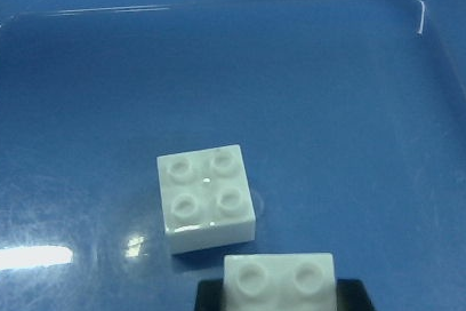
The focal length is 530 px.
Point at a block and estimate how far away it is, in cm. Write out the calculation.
Pixel: (205, 184)
Endpoints: (198, 151), (213, 246)
Size in the image = √((213 - 198)² + (246 - 151)²) = 96 px
Actual size ≈ 3.5 cm
Distance from the camera = focal length × actual size / size in the image = 530 × 3.5 / 96 = 19.3 cm
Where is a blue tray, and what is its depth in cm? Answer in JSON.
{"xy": [377, 70], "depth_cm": 25.2}
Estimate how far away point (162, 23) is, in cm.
26.7
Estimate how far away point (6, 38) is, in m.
0.259
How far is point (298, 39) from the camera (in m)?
0.263
